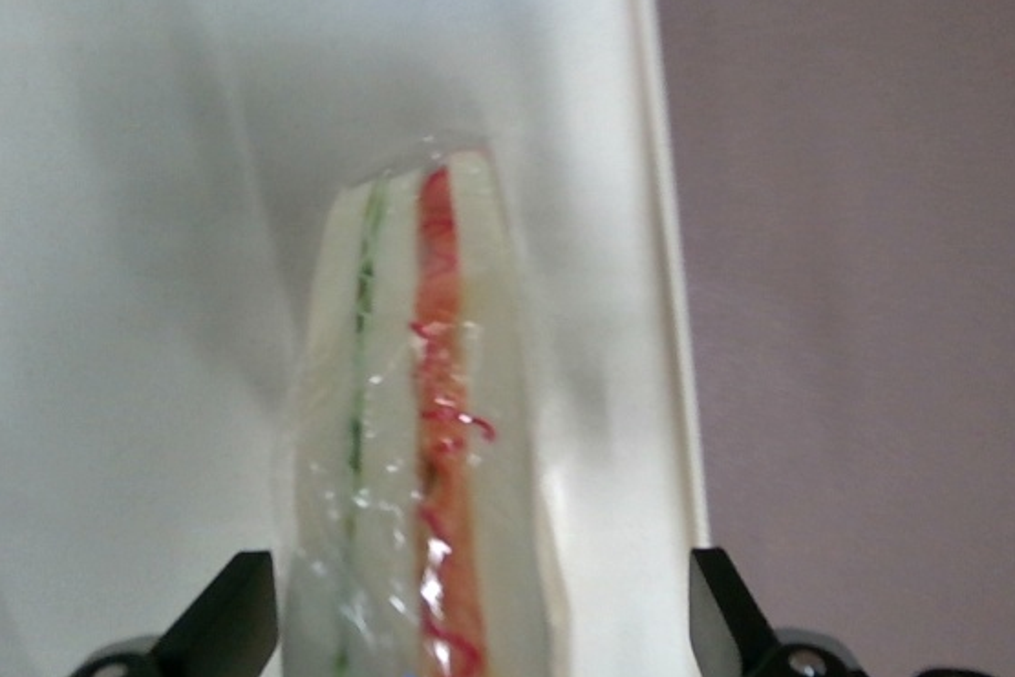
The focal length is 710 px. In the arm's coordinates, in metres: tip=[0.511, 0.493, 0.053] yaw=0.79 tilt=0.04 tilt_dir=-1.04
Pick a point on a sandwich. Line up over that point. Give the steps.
Sandwich: at (419, 478)
Spot straight below the gripper: (488, 555)
Offset right in the image: about -0.012 m
Offset up in the image: about 0.023 m
Image right, in the arm's axes = (cos(yaw), sin(yaw)) = (cos(0.79), sin(0.79)) = (0.704, 0.710)
Image up, in the arm's axes = (-sin(yaw), cos(yaw)) = (-0.710, 0.704)
Move = offset right * image right + offset up * image up = -0.012 * (0.704, 0.710) + 0.023 * (-0.710, 0.704) = (-0.025, 0.008) m
Goal = tip + move = (0.511, 0.493) + (-0.025, 0.008) = (0.486, 0.501) m
Length of the move = sqrt((-0.025)^2 + 0.008^2) = 0.026 m
Lined up before the move (within 0.02 m)? 0.026 >= 0.02, so no
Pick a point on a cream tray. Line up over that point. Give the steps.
Cream tray: at (123, 149)
Spot straight below the gripper: (488, 555)
Offset right in the image: about -0.107 m
Offset up in the image: about 0.094 m
Image right, in the arm's axes = (cos(yaw), sin(yaw)) = (cos(0.79), sin(0.79)) = (0.704, 0.710)
Image up, in the arm's axes = (-sin(yaw), cos(yaw)) = (-0.710, 0.704)
Move = offset right * image right + offset up * image up = -0.107 * (0.704, 0.710) + 0.094 * (-0.710, 0.704) = (-0.142, -0.010) m
Goal = tip + move = (0.511, 0.493) + (-0.142, -0.010) = (0.369, 0.483) m
Length of the move = sqrt((-0.142)^2 + (-0.010)^2) = 0.142 m
Lined up before the move (within 0.02 m)? 0.142 >= 0.02, so no
